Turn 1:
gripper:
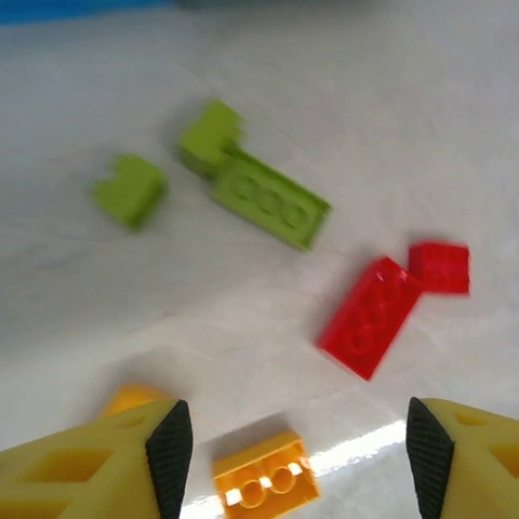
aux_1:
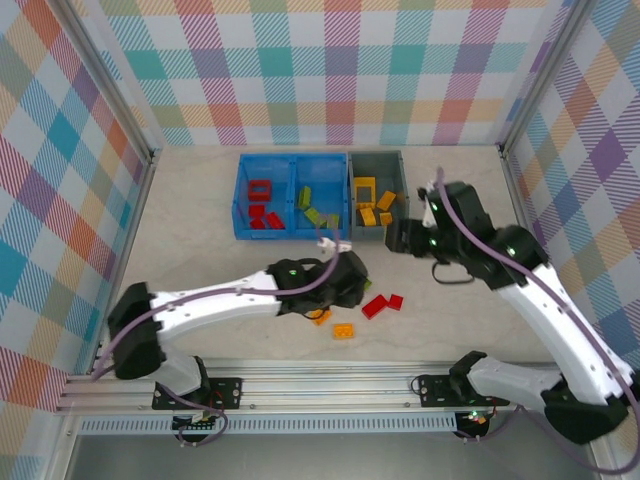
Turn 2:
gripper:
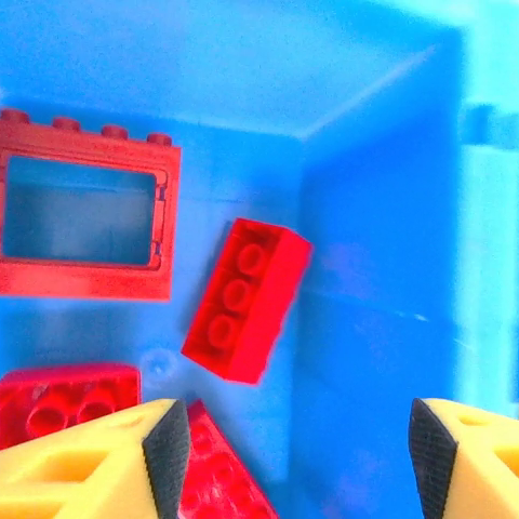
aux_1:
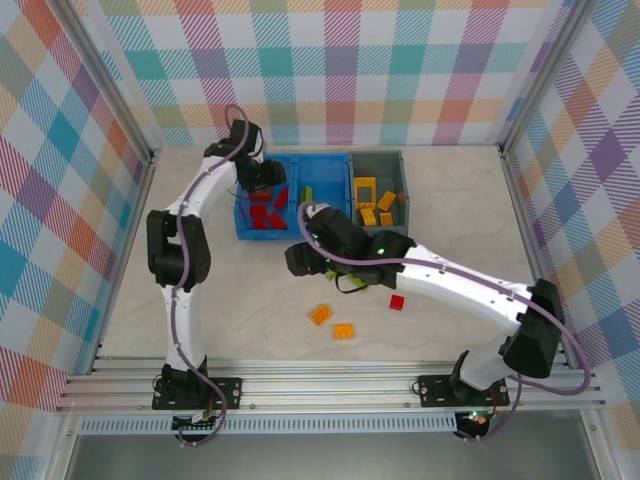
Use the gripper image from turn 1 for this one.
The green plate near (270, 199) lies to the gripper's left.
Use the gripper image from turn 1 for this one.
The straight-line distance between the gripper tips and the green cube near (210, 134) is 16 centimetres.
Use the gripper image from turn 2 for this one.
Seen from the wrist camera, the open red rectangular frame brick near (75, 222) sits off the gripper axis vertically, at 1 centimetre up.
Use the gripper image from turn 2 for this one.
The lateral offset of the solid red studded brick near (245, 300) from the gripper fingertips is 2 centimetres left.
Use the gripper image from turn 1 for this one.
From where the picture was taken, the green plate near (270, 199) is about 24 centimetres away.
